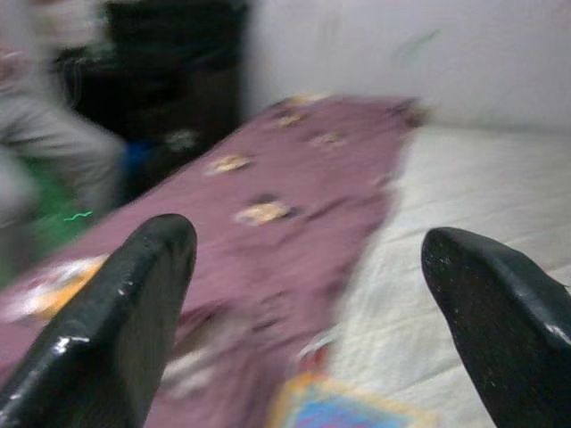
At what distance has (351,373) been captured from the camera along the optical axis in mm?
480

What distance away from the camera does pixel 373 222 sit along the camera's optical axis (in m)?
0.770

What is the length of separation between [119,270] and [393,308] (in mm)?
562

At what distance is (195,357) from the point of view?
1.448 feet

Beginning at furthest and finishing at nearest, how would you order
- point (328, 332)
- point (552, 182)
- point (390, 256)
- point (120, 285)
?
1. point (552, 182)
2. point (390, 256)
3. point (328, 332)
4. point (120, 285)

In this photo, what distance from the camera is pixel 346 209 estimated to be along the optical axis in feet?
2.643

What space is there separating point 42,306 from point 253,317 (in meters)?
0.353

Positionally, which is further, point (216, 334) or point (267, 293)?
point (267, 293)

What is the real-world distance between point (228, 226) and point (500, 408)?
0.729 m

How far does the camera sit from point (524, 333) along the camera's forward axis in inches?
2.41

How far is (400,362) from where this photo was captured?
489 mm

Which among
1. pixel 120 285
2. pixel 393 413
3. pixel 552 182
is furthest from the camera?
pixel 552 182

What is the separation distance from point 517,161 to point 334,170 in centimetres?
52.6

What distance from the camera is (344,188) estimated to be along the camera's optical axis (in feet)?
2.908

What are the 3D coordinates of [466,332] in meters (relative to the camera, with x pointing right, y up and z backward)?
(0.040, -0.026, -0.080)

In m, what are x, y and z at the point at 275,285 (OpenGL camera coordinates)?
(-0.019, -0.116, -0.590)

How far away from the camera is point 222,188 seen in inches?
36.86

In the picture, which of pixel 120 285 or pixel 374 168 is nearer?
pixel 120 285

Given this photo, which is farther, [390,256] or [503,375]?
[390,256]

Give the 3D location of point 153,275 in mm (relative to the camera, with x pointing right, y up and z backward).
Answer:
(-26, -12, -72)

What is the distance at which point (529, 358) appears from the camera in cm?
6.0

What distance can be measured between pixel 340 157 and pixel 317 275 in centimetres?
54.0

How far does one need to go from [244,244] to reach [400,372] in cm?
36.7
